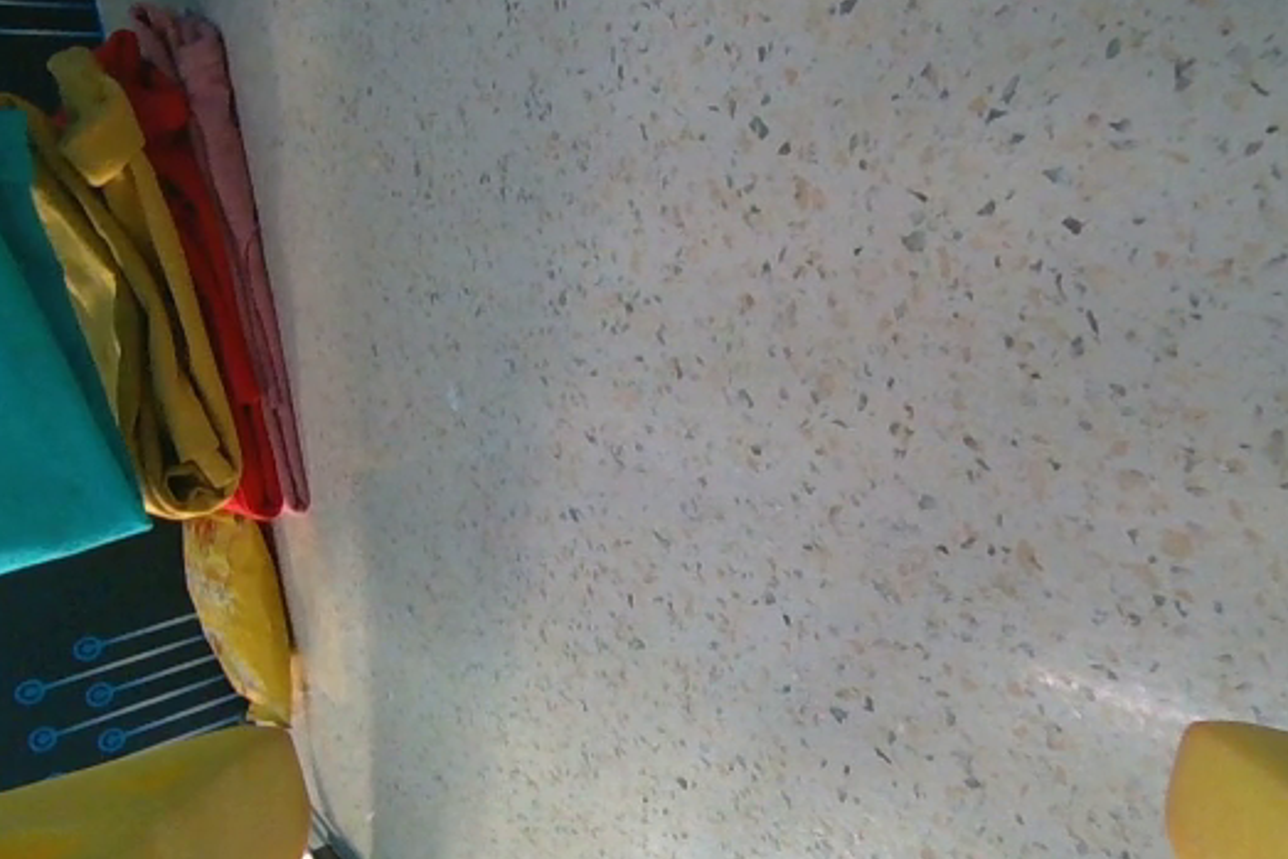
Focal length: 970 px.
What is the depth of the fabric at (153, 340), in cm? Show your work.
True span: about 16.9 cm
Edges: (64, 131), (223, 505)
Span in the image = sqrt((223 - 64)^2 + (505 - 131)^2) = 406 px
Depth = focal length * true span / span in the image = 970 * 16.9 / 406 = 40.4 cm
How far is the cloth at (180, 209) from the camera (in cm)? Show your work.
True span: about 22.3 cm
Edges: (128, 33), (271, 517)
Span in the image = sqrt((271 - 128)^2 + (517 - 33)^2) = 505 px
Depth = focal length * true span / span in the image = 970 * 22.3 / 505 = 42.8 cm
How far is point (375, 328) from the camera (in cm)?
34.4
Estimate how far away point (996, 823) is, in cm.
16.4
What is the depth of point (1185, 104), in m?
0.116
